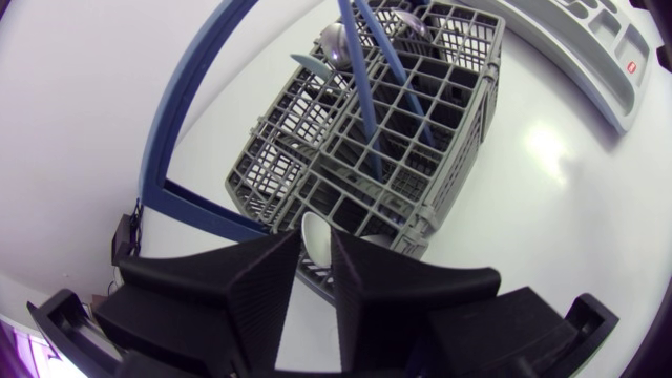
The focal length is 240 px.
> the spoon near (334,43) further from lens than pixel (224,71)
no
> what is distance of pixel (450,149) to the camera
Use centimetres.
approximately 10.3 centimetres
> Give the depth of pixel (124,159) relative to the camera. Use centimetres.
approximately 52.6 centimetres
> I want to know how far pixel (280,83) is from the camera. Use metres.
approximately 0.407 metres
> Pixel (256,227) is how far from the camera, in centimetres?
approximately 13.3 centimetres
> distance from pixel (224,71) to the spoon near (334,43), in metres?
approximately 0.478 metres
